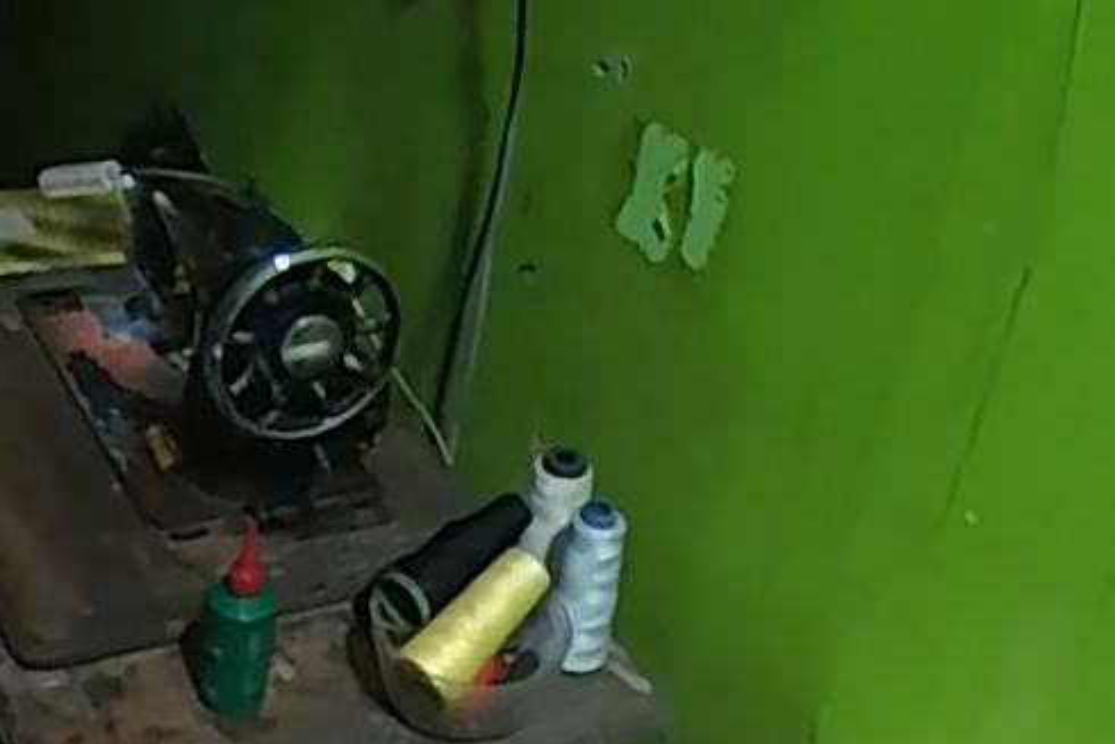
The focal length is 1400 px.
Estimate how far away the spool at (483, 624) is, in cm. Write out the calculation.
Edges: (425, 680), (543, 562)
True size ≈ 10.3 cm
Apparent size = √((543 − 425)² + (680 − 562)²) = 167 px
Distance = focal length × true size / apparent size = 1400 × 10.3 / 167 = 86.3 cm
